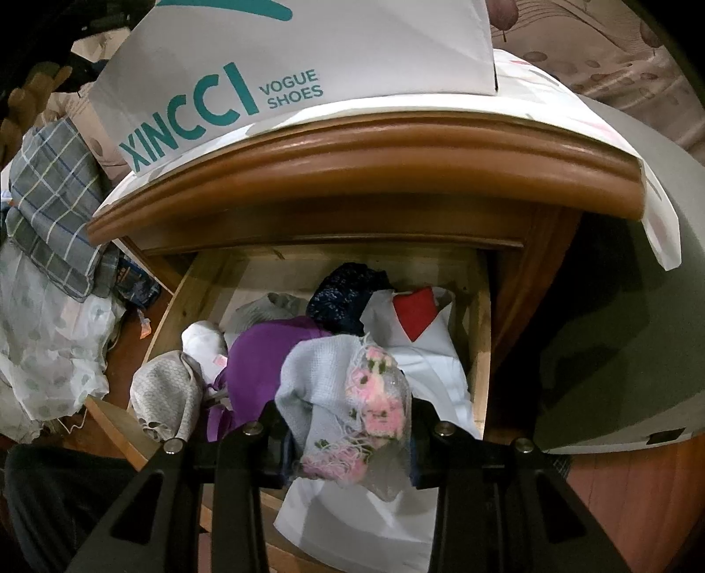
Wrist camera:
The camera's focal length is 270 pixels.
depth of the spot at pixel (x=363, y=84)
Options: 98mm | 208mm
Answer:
98mm
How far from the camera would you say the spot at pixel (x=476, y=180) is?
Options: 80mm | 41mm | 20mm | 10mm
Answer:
80mm
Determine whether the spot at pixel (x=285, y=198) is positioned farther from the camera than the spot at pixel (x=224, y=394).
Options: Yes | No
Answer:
No
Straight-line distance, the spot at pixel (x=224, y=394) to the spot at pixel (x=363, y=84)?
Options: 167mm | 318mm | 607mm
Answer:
318mm
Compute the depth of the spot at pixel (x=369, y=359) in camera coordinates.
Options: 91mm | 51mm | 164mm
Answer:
91mm
